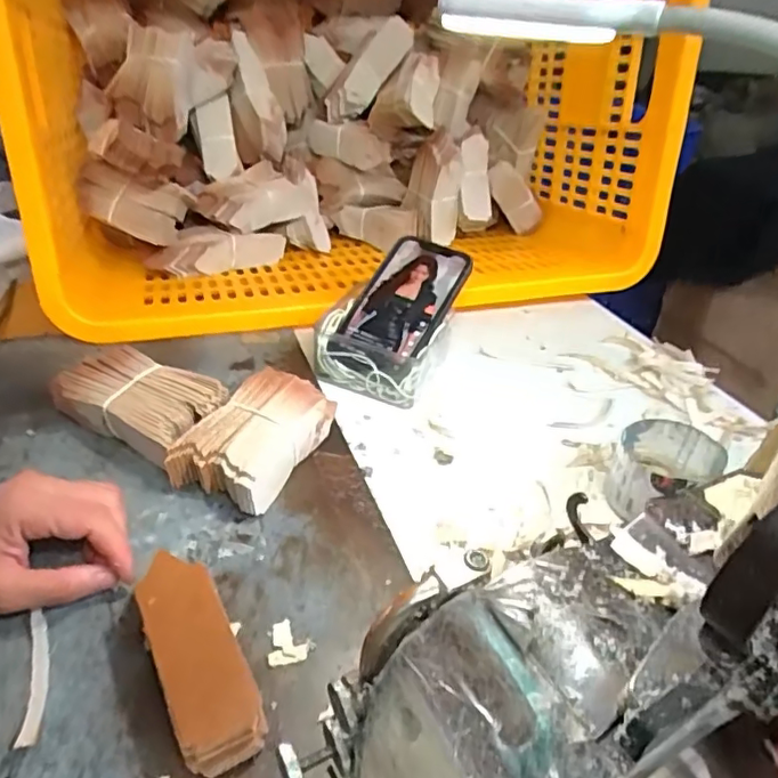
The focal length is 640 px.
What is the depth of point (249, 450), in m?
0.438
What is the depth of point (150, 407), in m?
0.453
